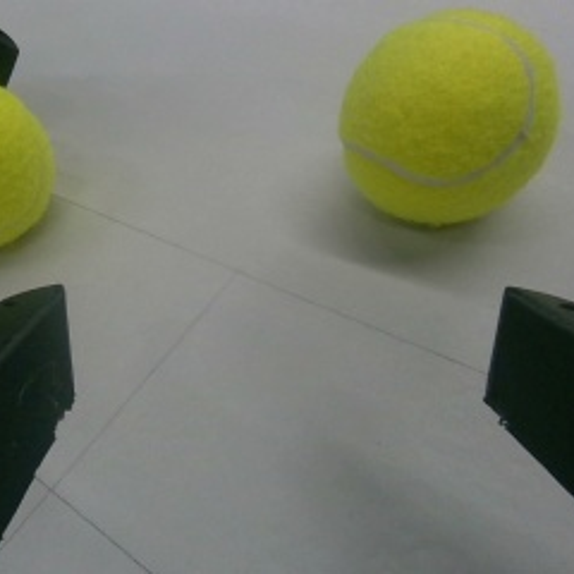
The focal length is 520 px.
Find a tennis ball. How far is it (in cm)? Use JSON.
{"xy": [448, 125], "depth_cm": 14.6}
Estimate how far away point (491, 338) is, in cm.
15.6
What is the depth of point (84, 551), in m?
0.133
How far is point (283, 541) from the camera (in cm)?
12.8
